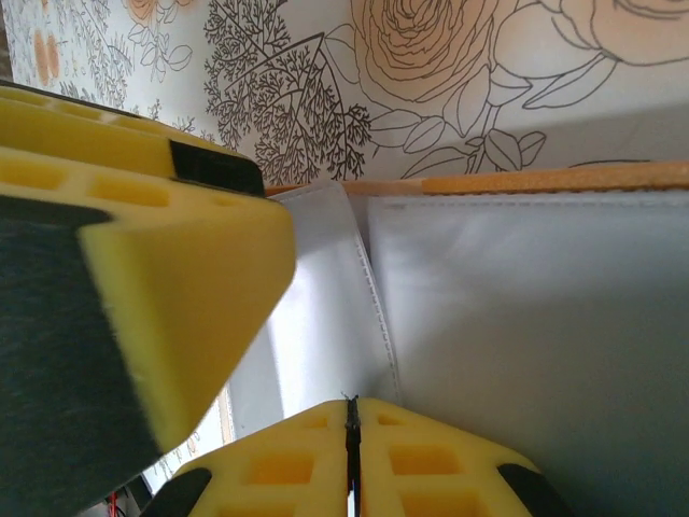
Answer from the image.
The surface at (559, 60) appears at a camera distance of 6.5 centimeters.
The surface at (552, 278) appears at a camera distance of 6.1 centimeters.
The surface at (410, 64) appears at a camera distance of 8.5 centimeters.
